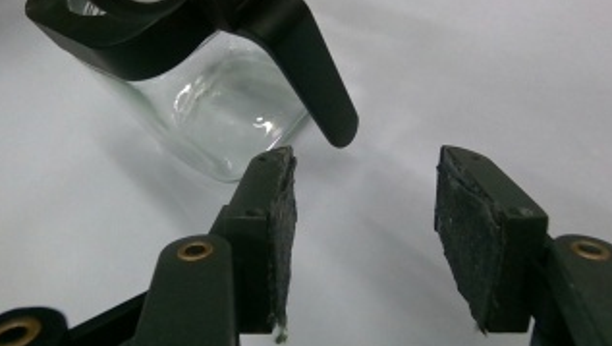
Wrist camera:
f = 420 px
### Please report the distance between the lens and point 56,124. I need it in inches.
About 9.7 inches.

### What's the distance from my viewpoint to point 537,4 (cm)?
About 18.4 centimetres.

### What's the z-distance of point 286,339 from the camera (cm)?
About 14.1 centimetres.

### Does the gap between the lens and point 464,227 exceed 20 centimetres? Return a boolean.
False

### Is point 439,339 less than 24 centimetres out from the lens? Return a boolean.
True

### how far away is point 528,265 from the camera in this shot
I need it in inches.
About 2.8 inches.

